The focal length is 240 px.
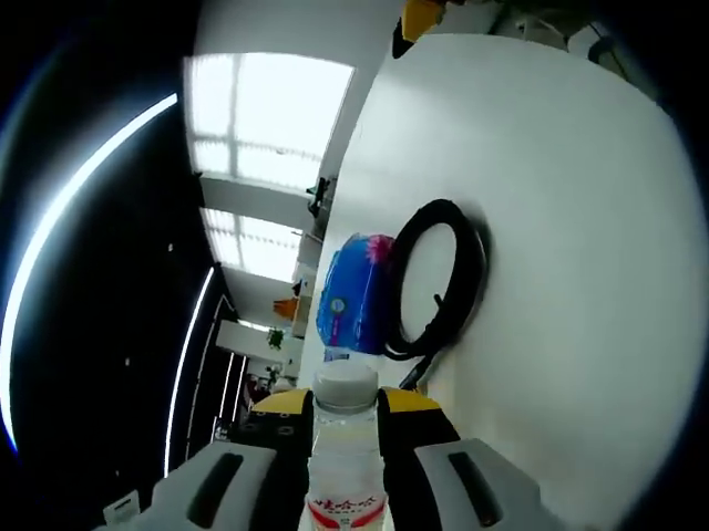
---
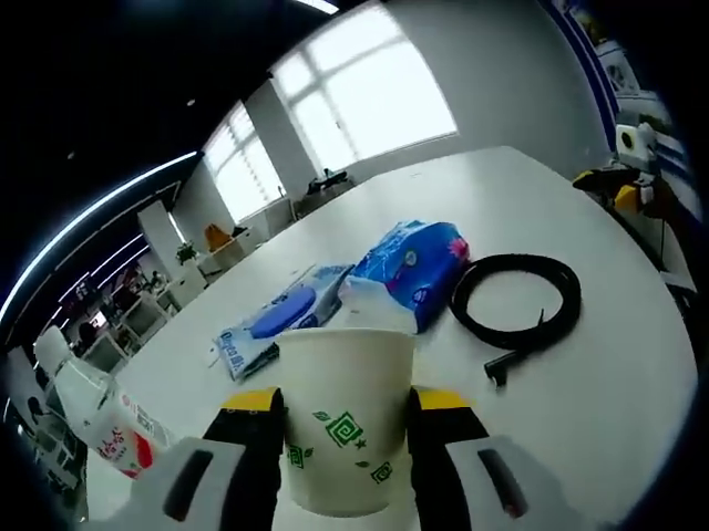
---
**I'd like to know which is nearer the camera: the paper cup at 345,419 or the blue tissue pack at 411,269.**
the paper cup

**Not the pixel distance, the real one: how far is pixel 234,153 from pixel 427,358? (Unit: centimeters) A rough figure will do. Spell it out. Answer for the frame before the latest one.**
two hundred ninety-seven centimetres

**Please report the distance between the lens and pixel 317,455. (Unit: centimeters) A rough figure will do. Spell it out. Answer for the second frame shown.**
eight centimetres

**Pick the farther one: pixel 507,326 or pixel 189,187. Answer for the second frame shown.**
pixel 189,187

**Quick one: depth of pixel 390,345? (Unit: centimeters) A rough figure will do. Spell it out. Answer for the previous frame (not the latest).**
nineteen centimetres

